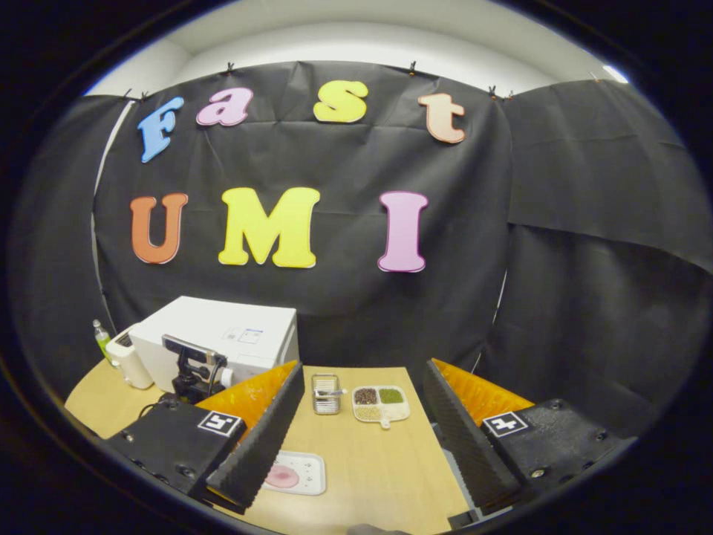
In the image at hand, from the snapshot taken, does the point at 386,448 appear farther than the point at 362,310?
No

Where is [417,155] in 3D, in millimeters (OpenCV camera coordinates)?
(217, -458, 752)

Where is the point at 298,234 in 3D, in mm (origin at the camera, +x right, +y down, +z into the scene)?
(-194, -127, 781)

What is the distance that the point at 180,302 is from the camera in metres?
0.628

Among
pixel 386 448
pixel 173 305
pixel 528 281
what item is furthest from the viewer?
pixel 528 281

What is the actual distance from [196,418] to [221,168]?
0.889 m

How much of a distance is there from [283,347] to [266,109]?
90.8 centimetres

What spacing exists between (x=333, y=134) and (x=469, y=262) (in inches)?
28.59

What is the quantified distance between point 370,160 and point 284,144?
309 millimetres

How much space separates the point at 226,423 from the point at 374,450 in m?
0.555

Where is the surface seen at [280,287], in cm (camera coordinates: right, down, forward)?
(-27.0, 8.1, 81.1)

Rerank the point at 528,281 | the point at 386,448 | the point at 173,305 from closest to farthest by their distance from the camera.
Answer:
1. the point at 386,448
2. the point at 173,305
3. the point at 528,281

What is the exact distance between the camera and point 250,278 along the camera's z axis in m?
0.795

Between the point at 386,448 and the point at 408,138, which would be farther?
the point at 408,138

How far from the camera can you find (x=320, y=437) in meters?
0.441

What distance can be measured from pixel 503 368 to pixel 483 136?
109.1cm

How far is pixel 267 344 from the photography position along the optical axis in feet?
1.607

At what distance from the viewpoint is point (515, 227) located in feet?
2.577

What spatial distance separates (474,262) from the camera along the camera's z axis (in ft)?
2.752

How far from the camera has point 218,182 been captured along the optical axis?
695mm

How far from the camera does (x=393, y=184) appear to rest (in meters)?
0.772

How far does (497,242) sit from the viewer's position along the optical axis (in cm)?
82.1

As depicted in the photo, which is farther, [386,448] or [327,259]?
[327,259]
